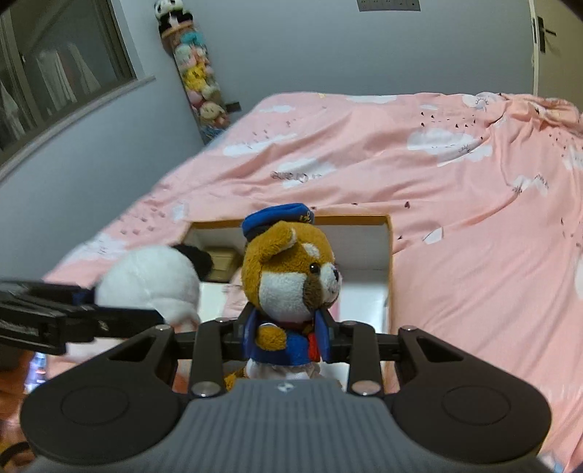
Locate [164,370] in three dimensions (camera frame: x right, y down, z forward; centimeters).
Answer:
(-3.5, 3.6, 6.6)

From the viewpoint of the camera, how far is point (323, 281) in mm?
114

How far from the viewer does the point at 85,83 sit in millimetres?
1153

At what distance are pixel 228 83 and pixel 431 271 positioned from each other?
87.11 inches

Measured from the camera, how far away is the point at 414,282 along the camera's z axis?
13.15 inches

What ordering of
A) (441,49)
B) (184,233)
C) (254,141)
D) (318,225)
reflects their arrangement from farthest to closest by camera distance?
(441,49) > (254,141) > (184,233) > (318,225)

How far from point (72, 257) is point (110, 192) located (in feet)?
3.77

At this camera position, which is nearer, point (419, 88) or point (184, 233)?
point (184, 233)

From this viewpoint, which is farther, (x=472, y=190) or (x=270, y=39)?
(x=270, y=39)

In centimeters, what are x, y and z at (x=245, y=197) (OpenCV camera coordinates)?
(-8.8, -9.6, 54.9)

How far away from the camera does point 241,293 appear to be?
0.39 metres

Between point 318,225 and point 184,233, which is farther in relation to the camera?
point 184,233

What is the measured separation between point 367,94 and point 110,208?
190.7 cm

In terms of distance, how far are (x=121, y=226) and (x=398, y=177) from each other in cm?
68.0

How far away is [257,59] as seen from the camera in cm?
172.5

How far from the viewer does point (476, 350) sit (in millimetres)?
209

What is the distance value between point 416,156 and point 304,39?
1623mm

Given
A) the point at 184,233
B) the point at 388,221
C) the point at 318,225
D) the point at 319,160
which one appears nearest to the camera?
the point at 388,221

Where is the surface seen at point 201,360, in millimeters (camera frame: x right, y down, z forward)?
(-24, 32, 68)

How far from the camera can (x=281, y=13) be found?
4.647 ft

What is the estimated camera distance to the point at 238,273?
1.395 ft

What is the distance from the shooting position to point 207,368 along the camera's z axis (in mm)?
64

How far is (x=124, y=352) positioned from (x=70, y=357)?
0.35 meters
